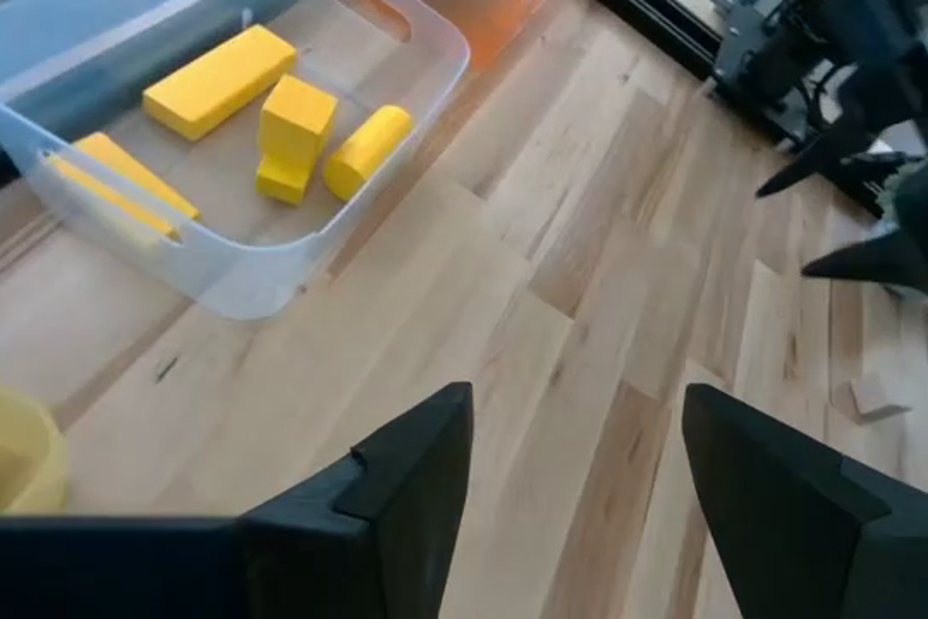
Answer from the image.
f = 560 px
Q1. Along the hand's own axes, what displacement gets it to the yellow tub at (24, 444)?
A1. 17.5 centimeters to the left, 4.4 centimeters down and 5.5 centimeters forward

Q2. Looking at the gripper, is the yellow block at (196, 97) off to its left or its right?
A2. Left

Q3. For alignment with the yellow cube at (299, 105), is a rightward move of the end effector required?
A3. No

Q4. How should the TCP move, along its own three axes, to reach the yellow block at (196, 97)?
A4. 19.4 centimeters to the left, 6.4 centimeters up and 22.0 centimeters forward

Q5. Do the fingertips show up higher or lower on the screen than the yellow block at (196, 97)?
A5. Lower

